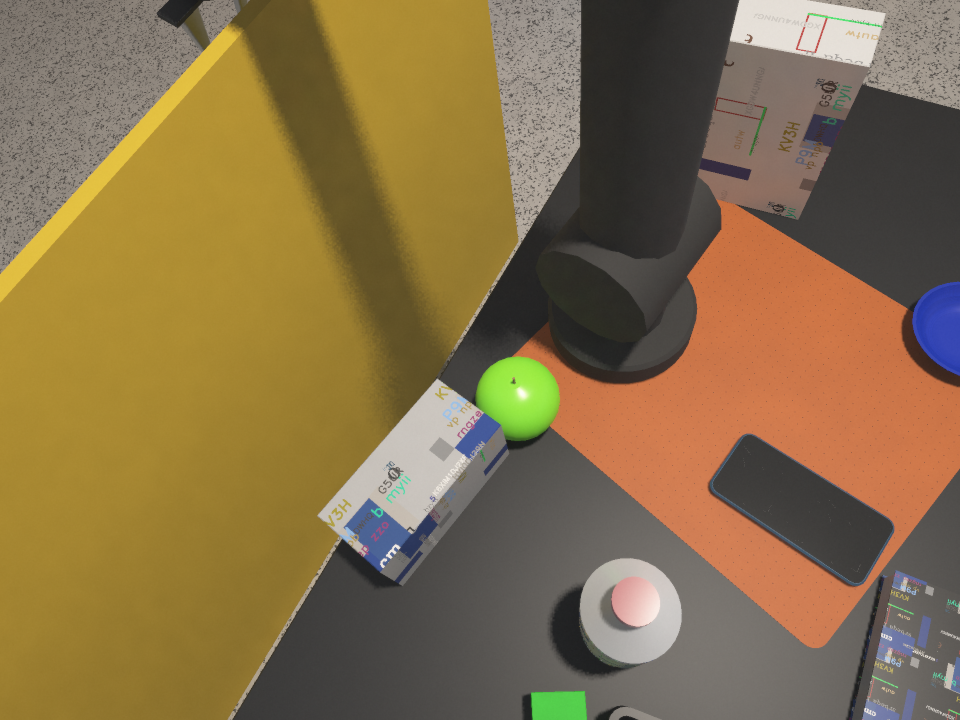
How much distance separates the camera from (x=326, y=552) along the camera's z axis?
1.250 metres

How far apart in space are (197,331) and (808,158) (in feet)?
2.071

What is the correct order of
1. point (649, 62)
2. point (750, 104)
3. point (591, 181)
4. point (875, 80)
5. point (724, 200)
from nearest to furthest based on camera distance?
point (649, 62)
point (591, 181)
point (750, 104)
point (724, 200)
point (875, 80)

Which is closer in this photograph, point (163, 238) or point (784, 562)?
point (784, 562)

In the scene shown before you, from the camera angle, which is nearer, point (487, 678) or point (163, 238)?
point (487, 678)

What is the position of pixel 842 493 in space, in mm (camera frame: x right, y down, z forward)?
(313, 115, 594)

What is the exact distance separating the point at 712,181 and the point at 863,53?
194 mm

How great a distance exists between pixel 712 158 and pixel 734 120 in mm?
57

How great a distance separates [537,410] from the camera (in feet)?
1.988

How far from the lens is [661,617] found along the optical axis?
0.455 meters

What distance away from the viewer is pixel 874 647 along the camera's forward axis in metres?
0.537

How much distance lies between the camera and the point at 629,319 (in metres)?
0.556

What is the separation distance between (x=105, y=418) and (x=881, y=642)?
69.6cm

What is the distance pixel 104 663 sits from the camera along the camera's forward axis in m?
0.805

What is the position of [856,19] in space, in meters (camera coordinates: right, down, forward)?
(0.312, -0.282, 0.571)

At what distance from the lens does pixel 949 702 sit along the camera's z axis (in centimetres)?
50.5

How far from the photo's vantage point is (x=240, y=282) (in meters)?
0.751
